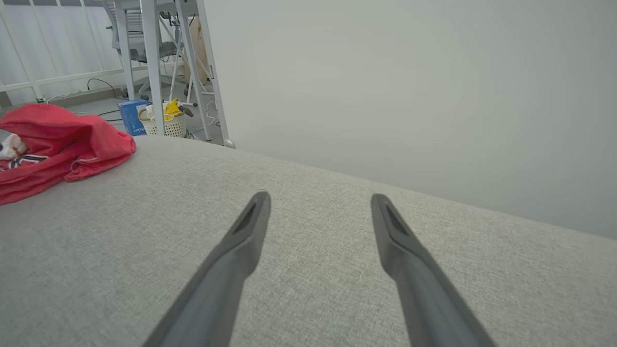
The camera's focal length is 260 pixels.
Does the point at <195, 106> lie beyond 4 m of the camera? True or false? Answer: false
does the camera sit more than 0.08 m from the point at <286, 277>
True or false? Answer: true
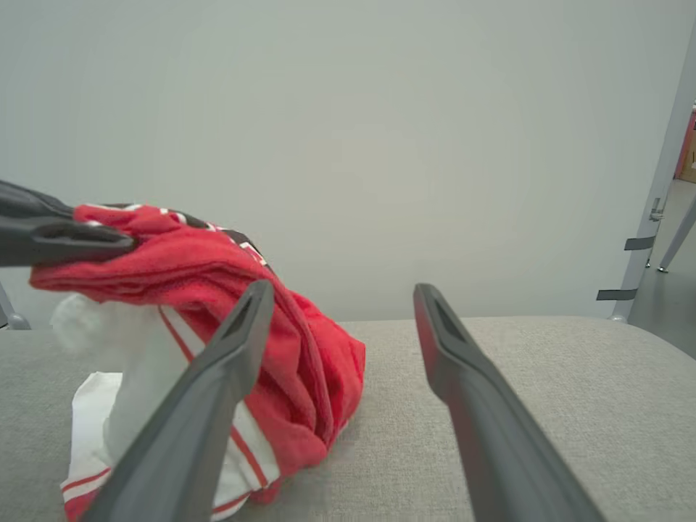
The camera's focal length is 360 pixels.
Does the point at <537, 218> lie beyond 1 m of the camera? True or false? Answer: false
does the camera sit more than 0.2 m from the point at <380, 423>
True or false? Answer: true
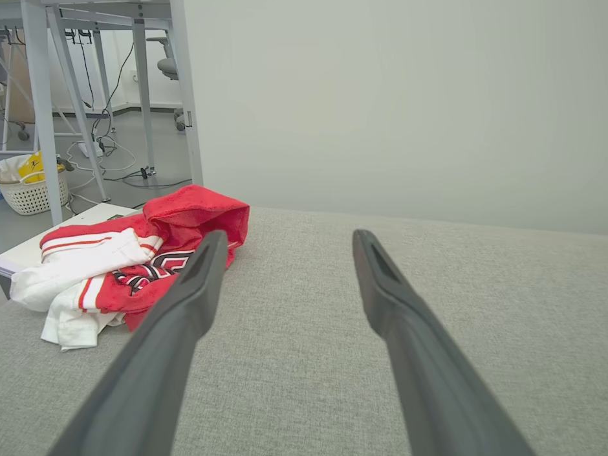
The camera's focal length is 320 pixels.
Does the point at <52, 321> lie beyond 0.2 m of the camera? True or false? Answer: true
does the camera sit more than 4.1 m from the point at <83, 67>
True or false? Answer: false
